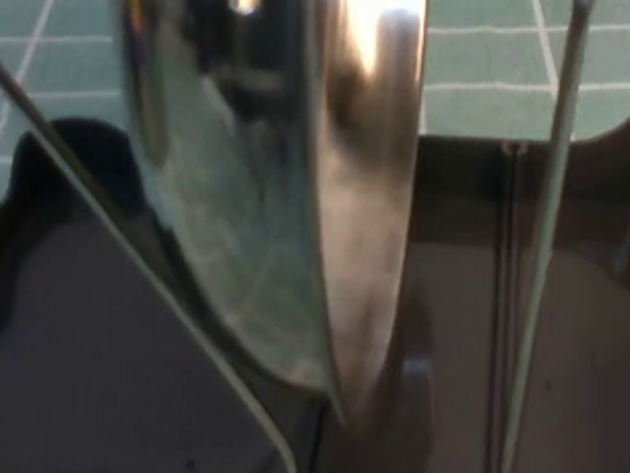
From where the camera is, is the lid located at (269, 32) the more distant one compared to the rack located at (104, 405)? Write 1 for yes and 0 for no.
0
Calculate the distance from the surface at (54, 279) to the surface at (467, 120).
0.151 m
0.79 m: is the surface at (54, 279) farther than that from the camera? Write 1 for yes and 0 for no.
0
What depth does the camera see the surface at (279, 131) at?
0.189 m
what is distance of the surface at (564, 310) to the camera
0.366 m
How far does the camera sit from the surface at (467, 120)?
0.435 m
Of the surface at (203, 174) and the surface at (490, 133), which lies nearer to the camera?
the surface at (203, 174)
